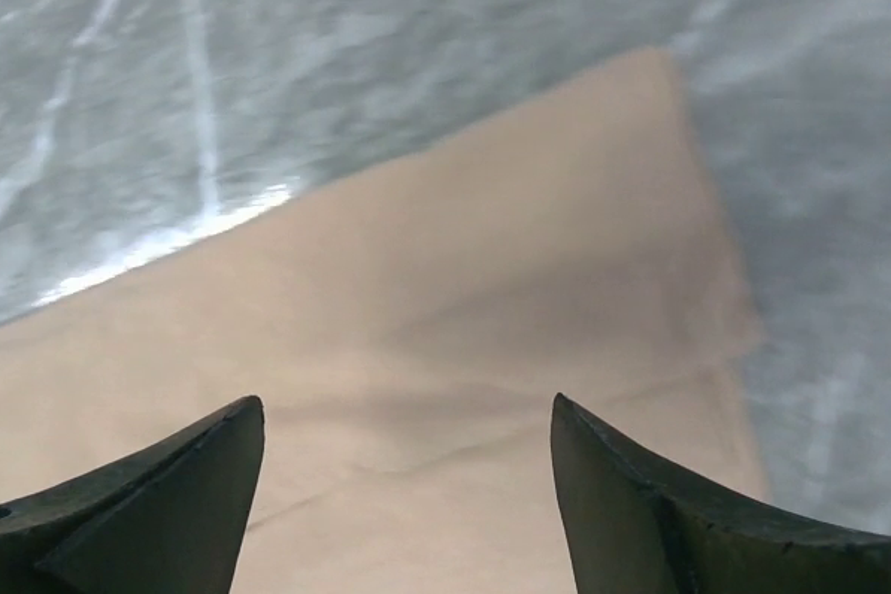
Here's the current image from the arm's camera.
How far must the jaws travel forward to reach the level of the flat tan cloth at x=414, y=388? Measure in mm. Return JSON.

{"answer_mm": 45}

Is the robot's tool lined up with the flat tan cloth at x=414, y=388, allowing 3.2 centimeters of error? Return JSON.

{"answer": false}

